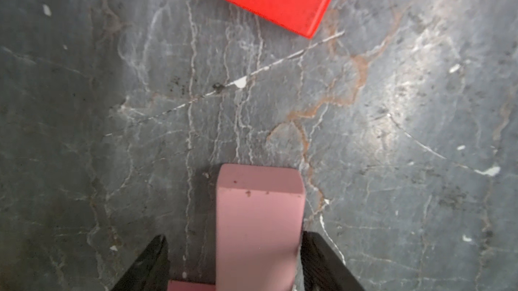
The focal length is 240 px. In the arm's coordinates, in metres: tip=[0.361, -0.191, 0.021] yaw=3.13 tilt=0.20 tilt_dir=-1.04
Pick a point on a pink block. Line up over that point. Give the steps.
Pink block: at (259, 207)
Going straight down, the gripper lands at: (236, 251)
Gap right in the image ≈ 0.008 m
Gap up in the image ≈ 0.024 m
Image right, in the arm's axes = (cos(yaw), sin(yaw)) = (cos(3.13), sin(3.13)) = (-1.000, 0.012)
Image up, in the arm's axes = (-sin(yaw), cos(yaw)) = (-0.012, -1.000)
Move = gap right × image right + gap up × image up = 0.008 × (-1.000, 0.012) + 0.024 × (-0.012, -1.000) = (-0.008, -0.024) m
New position = tip + move = (0.361, -0.191) + (-0.008, -0.024) = (0.353, -0.215) m
Length of the move = √((-0.008)² + (-0.024)²) = 0.025 m
Lined up already (within 0.02 m)? 0.025 ≥ 0.02, so no
